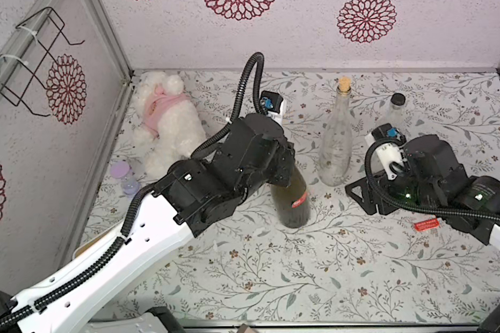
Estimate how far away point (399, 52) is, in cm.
124.0
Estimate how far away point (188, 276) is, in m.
0.85
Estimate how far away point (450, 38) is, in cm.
120.2
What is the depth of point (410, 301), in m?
0.82
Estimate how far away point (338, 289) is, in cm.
83.3
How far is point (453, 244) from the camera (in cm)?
89.7
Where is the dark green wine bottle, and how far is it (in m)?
(291, 203), 0.808 m
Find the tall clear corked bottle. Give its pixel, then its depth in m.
(331, 170), 1.022 m
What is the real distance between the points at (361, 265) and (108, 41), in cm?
91.0
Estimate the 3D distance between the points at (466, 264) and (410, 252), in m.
0.12
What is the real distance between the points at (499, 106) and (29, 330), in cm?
116.0
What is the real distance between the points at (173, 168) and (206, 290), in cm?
45.4
